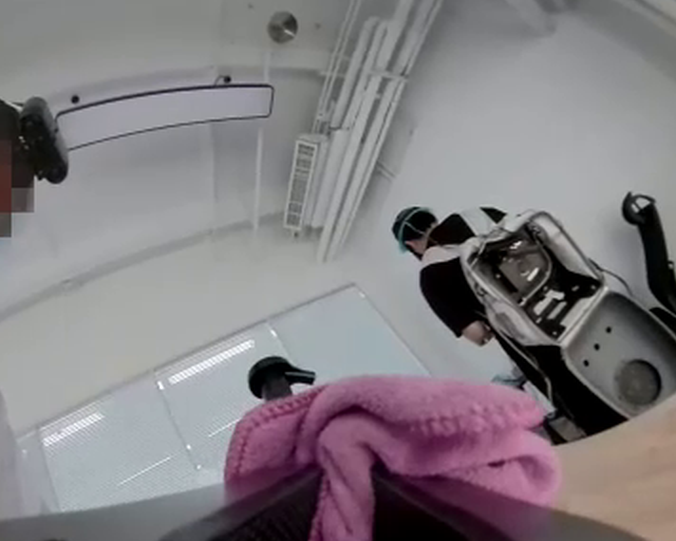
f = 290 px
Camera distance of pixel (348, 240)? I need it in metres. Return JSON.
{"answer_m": 3.36}
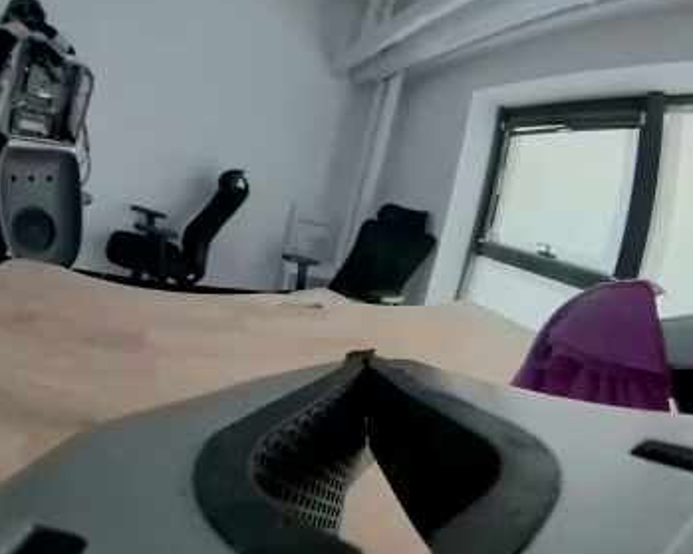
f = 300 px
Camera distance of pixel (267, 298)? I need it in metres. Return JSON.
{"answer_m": 0.72}
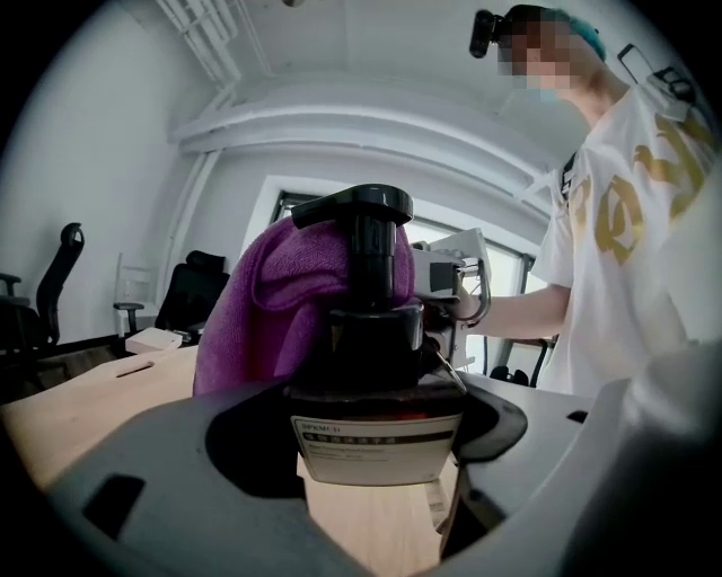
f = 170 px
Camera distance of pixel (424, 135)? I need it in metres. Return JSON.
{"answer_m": 0.77}
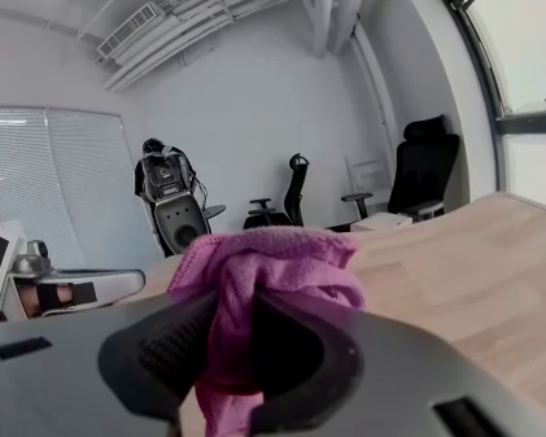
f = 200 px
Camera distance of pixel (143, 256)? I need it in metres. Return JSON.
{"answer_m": 2.22}
